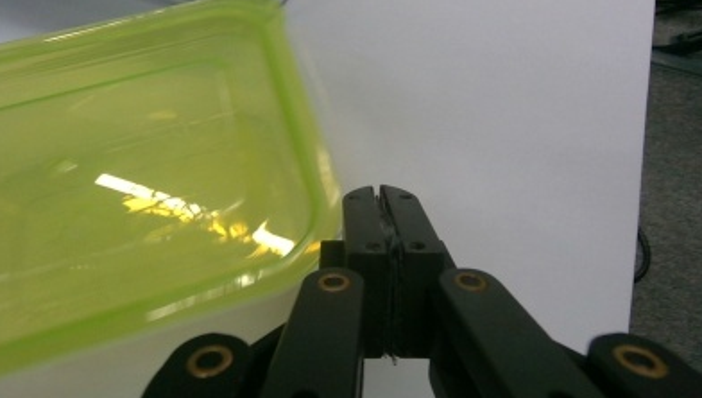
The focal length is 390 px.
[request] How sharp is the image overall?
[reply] The image is somewhat soft and grainy, without crisp fine detail.
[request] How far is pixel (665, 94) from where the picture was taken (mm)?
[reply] 1133
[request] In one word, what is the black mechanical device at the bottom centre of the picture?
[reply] Gripper
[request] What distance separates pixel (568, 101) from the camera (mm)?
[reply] 187
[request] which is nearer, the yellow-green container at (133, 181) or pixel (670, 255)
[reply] yellow-green container at (133, 181)
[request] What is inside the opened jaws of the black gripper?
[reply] Nothing; the jaws are closed, not open.
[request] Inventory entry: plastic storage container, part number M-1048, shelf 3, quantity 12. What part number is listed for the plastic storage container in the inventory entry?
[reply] The part number listed is M-1048.
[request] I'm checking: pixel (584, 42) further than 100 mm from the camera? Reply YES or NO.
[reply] YES
